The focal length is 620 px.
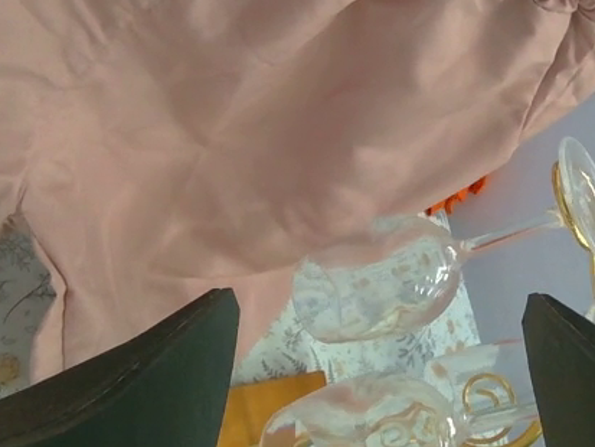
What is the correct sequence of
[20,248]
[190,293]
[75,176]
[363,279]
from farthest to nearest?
[190,293] → [20,248] → [75,176] → [363,279]

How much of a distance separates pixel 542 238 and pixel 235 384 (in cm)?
62.0

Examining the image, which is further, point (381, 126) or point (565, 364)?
point (381, 126)

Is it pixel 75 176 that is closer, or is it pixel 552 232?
pixel 75 176

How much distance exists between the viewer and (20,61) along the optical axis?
331 millimetres

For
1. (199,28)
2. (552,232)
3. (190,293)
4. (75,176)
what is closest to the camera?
(199,28)

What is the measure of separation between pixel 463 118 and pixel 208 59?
15.0 centimetres

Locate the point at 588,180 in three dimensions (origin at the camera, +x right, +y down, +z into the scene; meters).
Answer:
(0.144, -0.021, 0.288)

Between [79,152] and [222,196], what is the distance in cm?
9.7

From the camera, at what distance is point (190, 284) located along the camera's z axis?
19.15 inches

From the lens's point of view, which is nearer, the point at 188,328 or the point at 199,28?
the point at 188,328

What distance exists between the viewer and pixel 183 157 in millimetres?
414

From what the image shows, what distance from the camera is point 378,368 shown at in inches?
27.65

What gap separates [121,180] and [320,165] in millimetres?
126

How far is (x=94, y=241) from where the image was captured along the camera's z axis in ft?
1.27

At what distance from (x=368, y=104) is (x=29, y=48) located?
0.569 ft

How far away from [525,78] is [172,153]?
223 millimetres

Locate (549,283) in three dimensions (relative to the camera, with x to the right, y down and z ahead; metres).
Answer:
(0.401, 0.095, 0.937)

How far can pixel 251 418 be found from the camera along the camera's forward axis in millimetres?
510

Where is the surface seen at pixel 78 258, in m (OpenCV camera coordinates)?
(-0.118, 0.019, 0.361)

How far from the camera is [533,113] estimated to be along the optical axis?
367mm

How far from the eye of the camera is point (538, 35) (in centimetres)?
31.4

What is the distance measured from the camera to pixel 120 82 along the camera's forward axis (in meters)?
0.36
